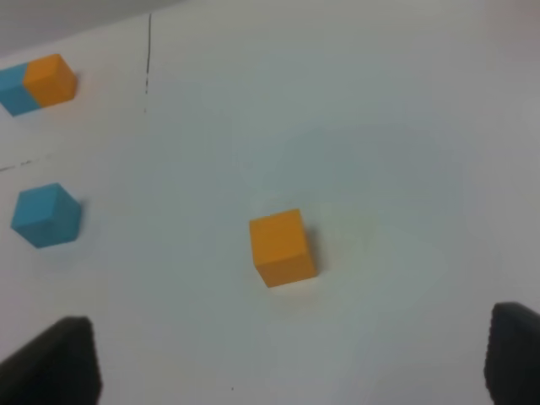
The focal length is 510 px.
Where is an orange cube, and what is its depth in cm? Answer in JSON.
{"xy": [283, 246], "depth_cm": 32.3}
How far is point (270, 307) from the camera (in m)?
0.34
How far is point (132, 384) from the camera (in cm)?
32.3
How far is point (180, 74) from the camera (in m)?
0.51
